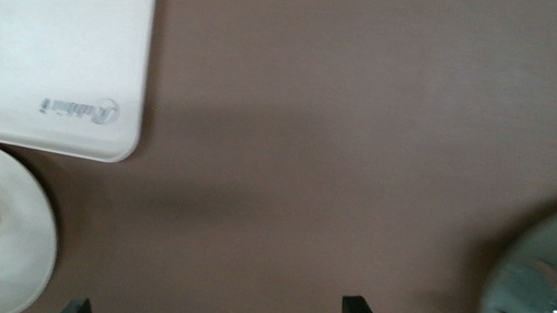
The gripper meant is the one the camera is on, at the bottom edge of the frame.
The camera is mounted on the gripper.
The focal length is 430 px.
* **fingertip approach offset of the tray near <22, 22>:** 29 cm
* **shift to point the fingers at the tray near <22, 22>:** Left by 22 cm, then up by 16 cm
